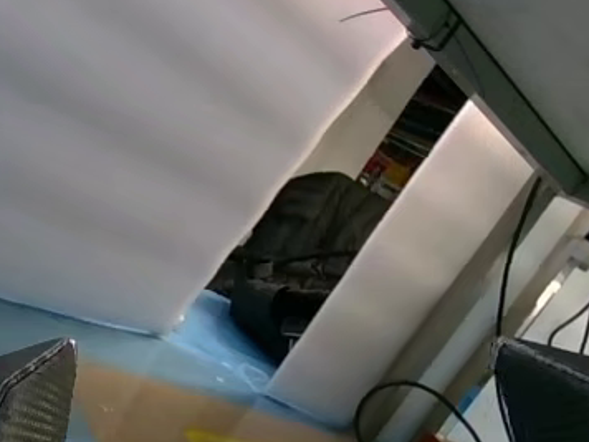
Of the pair point (93, 245) and point (450, 391), the one farther out is point (450, 391).
The picture puts point (478, 230) at a depth of 85 cm.
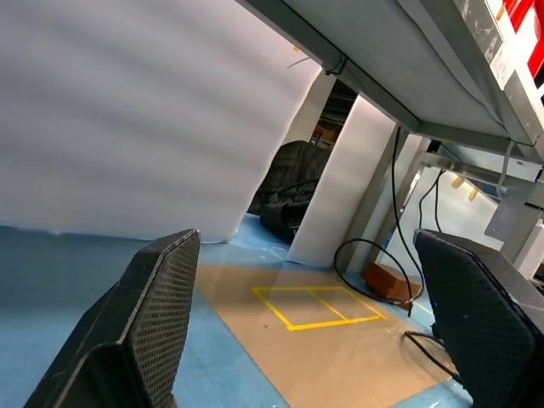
Of the pair point (482, 262) and point (61, 24), the one farther out is point (61, 24).
The picture puts point (72, 119) at a depth of 45 cm.
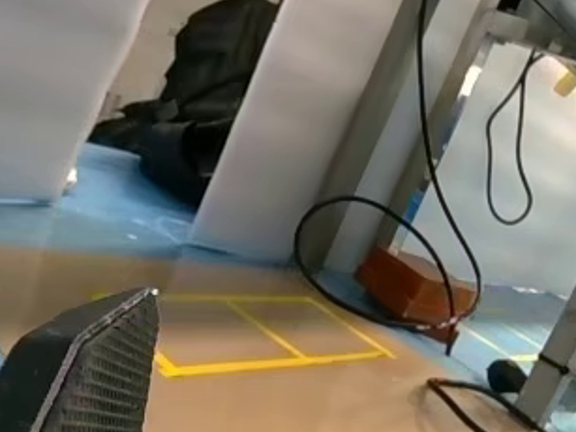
The picture puts point (8, 4) at a depth of 60 cm.
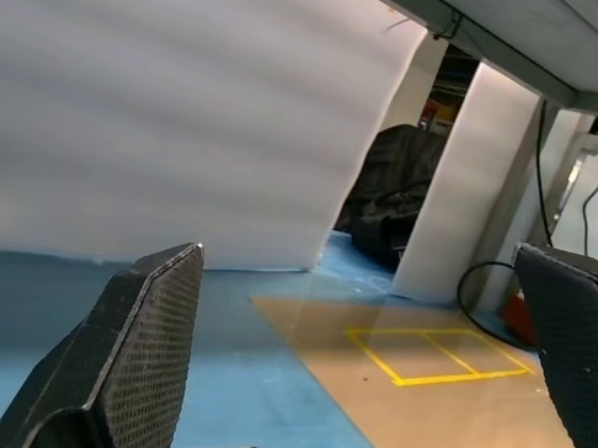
The picture puts point (278, 334) at a depth of 58 cm.
